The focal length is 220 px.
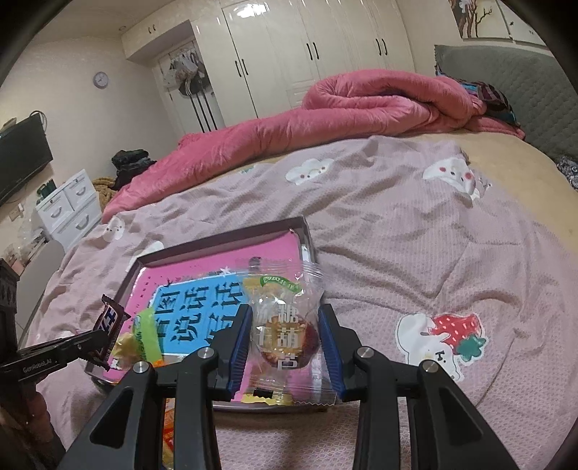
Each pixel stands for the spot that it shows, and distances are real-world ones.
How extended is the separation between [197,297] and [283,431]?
19.0 centimetres

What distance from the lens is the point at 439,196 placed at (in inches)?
9.54

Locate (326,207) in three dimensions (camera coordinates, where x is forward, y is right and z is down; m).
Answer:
(0.322, 0.059, -0.067)

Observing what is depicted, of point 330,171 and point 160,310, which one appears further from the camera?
point 330,171

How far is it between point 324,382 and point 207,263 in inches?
9.99

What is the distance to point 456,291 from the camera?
0.570 feet

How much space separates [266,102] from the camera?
2.065 m

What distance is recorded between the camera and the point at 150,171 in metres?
0.803

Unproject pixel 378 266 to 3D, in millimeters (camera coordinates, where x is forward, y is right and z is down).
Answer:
(219, 96, 15)

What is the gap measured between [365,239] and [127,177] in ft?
6.936

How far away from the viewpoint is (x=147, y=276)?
12.70 inches

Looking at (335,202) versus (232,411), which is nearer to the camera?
(232,411)

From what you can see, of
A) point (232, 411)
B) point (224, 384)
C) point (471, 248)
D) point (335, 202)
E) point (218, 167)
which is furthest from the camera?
point (218, 167)

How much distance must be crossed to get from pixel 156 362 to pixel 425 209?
0.373 metres

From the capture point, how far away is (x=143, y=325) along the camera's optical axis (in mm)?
214

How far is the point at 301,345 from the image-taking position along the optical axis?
104 millimetres

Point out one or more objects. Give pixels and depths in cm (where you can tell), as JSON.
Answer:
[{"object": "clear candy packet", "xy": [282, 325]}, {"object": "bed", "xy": [415, 231], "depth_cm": 23.1}]

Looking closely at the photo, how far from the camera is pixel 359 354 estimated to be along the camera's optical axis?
7.4cm
